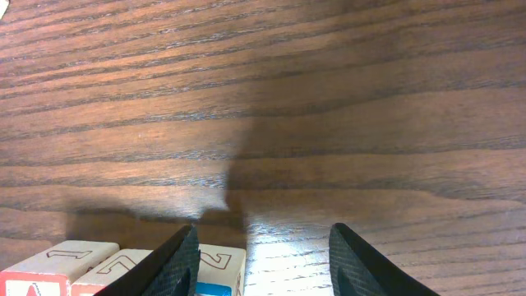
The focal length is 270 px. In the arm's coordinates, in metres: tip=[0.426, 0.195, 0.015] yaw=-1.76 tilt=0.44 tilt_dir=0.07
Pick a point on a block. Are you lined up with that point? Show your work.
Block: pixel (41, 276)
Going straight down, the gripper lands at: (267, 224)
Offset right in the picture ~ -0.081 m
Offset up in the picture ~ -0.013 m
Picture right, in the arm's axes = (cos(yaw), sin(yaw)) = (cos(-1.76), sin(-1.76)) = (-0.188, -0.982)
Picture up, in the arm's axes = (-sin(yaw), cos(yaw)) = (0.982, -0.188)
Move = offset right * picture right + offset up * picture up = -0.081 * (-0.188, -0.982) + (-0.013) * (0.982, -0.188) = (0.002, 0.082) m
Target = tip + move = (0.426, 0.195) + (0.002, 0.082) = (0.428, 0.277) m
Distance to move = sqrt(0.002**2 + 0.082**2) = 0.082 m
Lined up (within 0.02 m)? 0.082 >= 0.02, so no
